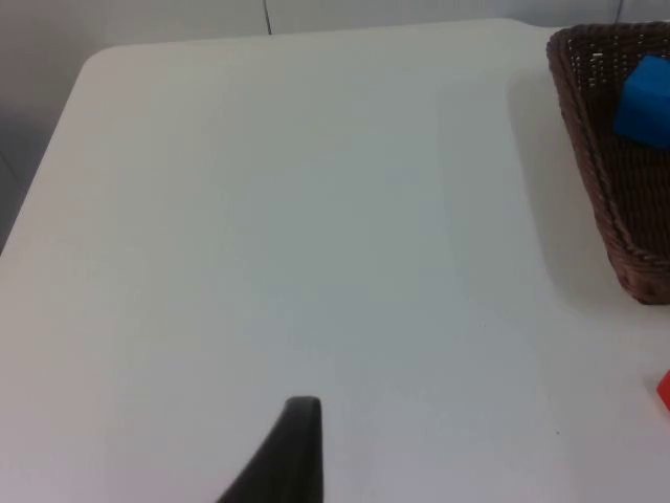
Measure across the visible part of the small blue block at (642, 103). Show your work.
Real size ≈ 6.8 cm
Edges: (642, 60), (642, 143)
Size in the image = 143 - 60 = 83 px
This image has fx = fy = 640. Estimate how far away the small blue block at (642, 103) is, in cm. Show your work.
Distance from the camera = focal length × real size / size in the image = 640 × 6.8 / 83 = 52.4 cm
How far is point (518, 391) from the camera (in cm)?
43.5
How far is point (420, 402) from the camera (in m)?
0.434
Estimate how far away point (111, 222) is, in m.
0.568
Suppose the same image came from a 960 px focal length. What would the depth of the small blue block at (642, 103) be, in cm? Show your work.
Distance from the camera = focal length × real size / size in the image = 960 × 6.8 / 83 = 78.7 cm
